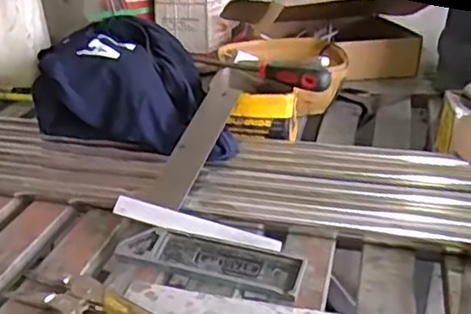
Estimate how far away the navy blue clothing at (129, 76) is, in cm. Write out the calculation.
Edge pixels: (31, 93), (206, 93)
Actual size ≈ 23.9 cm
Size in pixels = 206 - 31 = 175 px
Focal length ≈ 600 px
Depth = focal length · actual size / size in pixels = 600 · 23.9 / 175 = 81.9 cm
